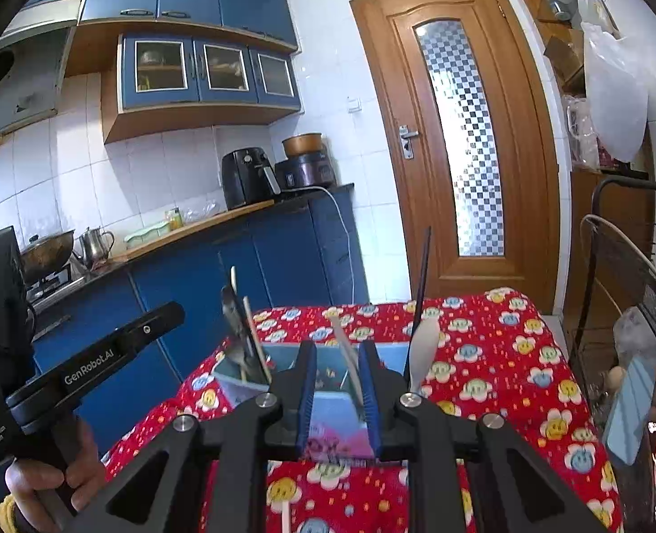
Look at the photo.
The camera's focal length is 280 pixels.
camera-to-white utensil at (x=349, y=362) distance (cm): 24
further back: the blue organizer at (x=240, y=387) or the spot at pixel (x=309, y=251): spot at pixel (x=309, y=251)
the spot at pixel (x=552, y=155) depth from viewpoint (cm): 90
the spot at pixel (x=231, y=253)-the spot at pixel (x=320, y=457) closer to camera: spot at pixel (x=320, y=457)
